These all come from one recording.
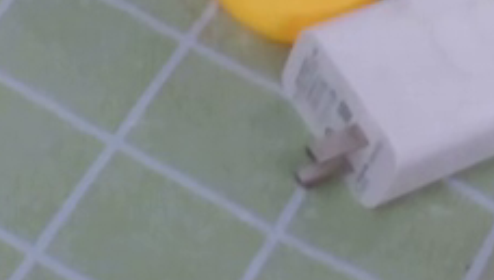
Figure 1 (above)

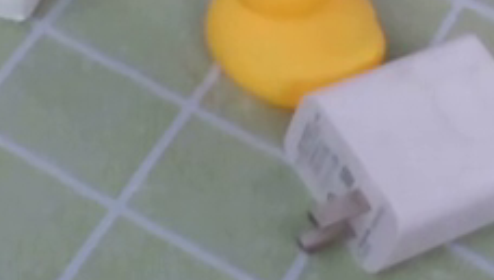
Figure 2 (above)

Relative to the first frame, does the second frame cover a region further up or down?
up
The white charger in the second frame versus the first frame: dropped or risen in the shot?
dropped
